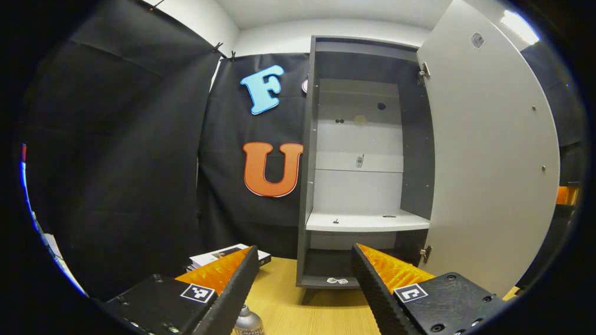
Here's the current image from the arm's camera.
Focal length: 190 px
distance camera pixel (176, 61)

Approximately 68.9 cm.

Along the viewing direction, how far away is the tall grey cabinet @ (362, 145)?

68.7 cm from the camera.

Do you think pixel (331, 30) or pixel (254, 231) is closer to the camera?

Pixel (254, 231), it seems.

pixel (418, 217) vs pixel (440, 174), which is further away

My answer is pixel (418, 217).

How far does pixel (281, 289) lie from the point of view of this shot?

About 54.0 cm.

